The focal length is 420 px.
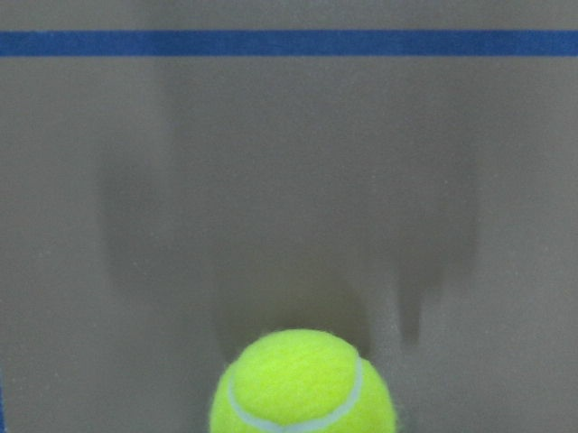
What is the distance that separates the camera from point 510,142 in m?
0.18

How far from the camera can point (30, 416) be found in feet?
0.68

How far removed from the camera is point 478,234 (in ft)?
0.61

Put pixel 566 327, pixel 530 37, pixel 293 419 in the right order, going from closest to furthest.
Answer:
1. pixel 293 419
2. pixel 530 37
3. pixel 566 327

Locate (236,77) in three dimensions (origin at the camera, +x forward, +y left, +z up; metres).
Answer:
(0.177, 0.022, 0.059)

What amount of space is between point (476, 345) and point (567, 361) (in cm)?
4.4

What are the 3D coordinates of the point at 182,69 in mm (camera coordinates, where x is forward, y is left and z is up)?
(177, 45, 62)

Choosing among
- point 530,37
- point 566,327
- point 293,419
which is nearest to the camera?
point 293,419

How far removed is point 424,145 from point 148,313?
0.15 m

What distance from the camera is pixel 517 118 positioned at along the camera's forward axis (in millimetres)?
177

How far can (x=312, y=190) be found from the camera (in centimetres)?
18.4

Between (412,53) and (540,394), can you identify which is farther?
(540,394)

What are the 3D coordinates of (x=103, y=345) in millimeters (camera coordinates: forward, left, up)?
(199, 89, -62)

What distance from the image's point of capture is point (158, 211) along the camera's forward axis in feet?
0.61

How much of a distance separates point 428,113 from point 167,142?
11.3 cm

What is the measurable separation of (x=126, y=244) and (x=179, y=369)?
0.07 metres

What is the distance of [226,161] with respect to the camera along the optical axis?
0.18m

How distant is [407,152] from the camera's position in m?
0.18

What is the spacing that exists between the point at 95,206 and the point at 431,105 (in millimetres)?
154

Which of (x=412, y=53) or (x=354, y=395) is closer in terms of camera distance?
(x=354, y=395)

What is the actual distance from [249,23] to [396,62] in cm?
6.3

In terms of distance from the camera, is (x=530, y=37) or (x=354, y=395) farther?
(x=530, y=37)

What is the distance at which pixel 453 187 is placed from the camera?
182 millimetres
